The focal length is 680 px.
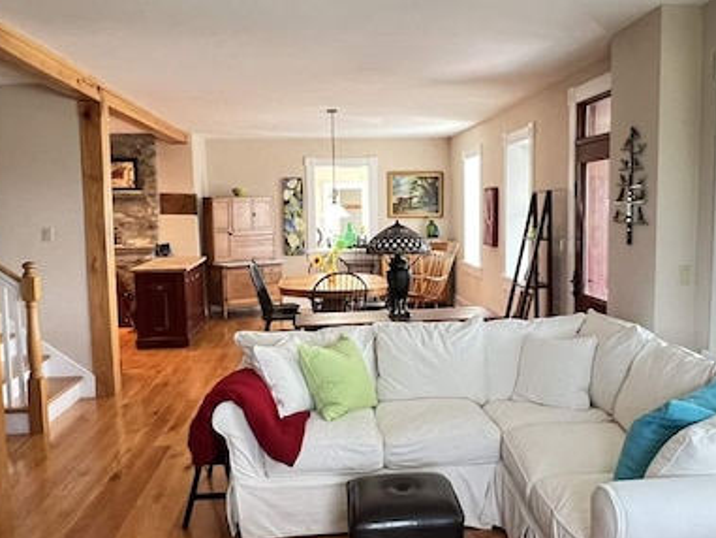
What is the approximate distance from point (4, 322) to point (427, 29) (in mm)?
3527

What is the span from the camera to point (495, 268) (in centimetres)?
752

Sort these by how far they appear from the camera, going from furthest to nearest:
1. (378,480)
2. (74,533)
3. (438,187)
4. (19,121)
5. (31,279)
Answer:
(438,187) → (19,121) → (31,279) → (74,533) → (378,480)

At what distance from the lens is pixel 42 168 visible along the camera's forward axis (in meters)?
5.58

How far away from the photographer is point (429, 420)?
321 centimetres

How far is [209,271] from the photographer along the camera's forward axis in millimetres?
9280

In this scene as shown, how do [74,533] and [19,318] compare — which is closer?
[74,533]

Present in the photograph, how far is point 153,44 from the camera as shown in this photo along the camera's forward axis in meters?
4.20

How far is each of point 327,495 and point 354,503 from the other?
537mm

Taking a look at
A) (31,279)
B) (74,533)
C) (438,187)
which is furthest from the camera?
(438,187)

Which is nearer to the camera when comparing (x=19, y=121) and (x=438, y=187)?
(x=19, y=121)

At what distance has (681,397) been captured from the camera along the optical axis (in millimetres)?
2697

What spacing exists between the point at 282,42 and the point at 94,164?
2.17 metres

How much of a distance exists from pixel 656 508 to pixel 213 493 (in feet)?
7.44

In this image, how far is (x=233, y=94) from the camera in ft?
19.9

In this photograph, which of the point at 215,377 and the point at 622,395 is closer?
the point at 622,395

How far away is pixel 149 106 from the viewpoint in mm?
6609

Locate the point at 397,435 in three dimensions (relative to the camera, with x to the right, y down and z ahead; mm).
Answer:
(185, 762, 3125)

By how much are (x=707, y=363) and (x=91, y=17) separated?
3.40 meters

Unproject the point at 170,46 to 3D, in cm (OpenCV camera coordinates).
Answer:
(-114, -136, 425)

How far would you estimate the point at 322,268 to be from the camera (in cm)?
926

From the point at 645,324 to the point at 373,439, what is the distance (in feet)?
5.59

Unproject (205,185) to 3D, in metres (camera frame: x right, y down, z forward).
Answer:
(-2.13, -1.18, 9.77)
